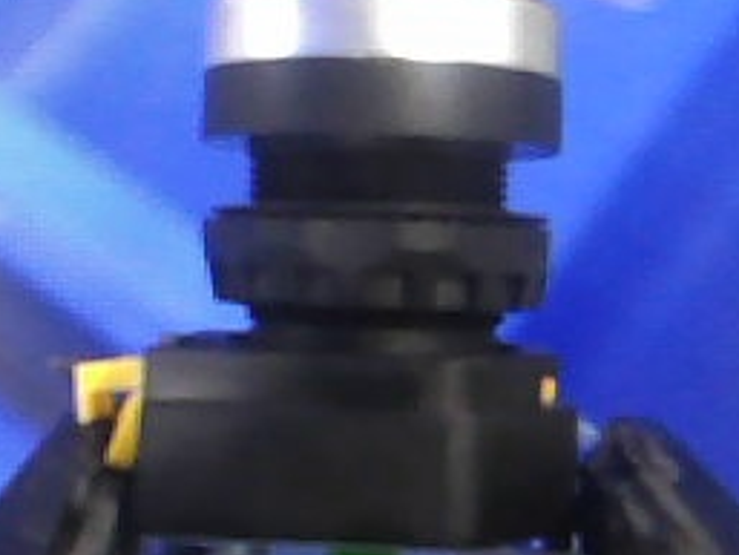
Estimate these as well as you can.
Quick one: depth of the surface at (27, 58)?
[A] 43.5 centimetres [B] 71.6 centimetres [C] 26.5 centimetres
A
Measure the surface at (179, 418) to the surface at (700, 283), straight line.
[A] 65.9 centimetres [B] 30.3 centimetres [C] 13.9 centimetres [D] 143.4 centimetres
B
If you measured straight from the surface at (608, 53) to the surface at (303, 35) with a ruler, what would you get?
[A] 11.5 centimetres [B] 32.4 centimetres [C] 19.3 centimetres
B
Kindly provide the distance between the surface at (737, 153) and the surface at (395, 254).
[A] 66.4 centimetres [B] 31.5 centimetres [C] 139.8 centimetres [D] 15.0 centimetres
B
